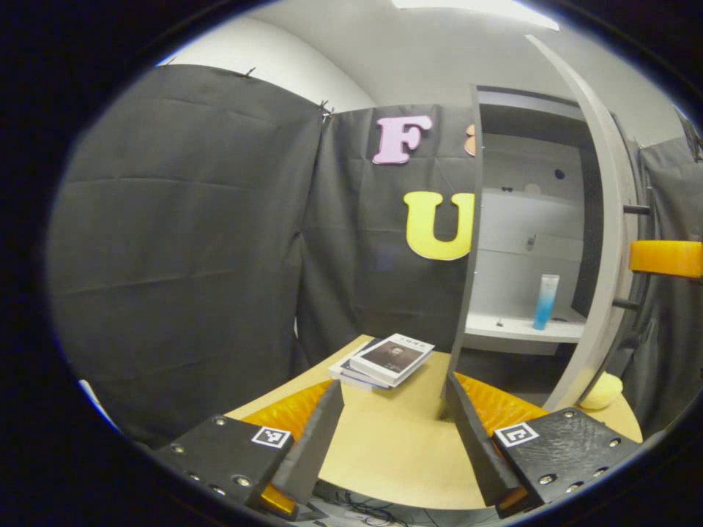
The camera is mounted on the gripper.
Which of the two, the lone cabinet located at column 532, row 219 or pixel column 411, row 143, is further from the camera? pixel column 411, row 143
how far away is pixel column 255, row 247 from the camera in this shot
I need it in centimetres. ~101.1 centimetres
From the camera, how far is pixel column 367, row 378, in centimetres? ~68.8 centimetres
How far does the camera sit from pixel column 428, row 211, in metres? ~0.990 metres
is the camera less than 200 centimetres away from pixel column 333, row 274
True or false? true
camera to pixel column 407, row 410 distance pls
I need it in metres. ~0.546 metres
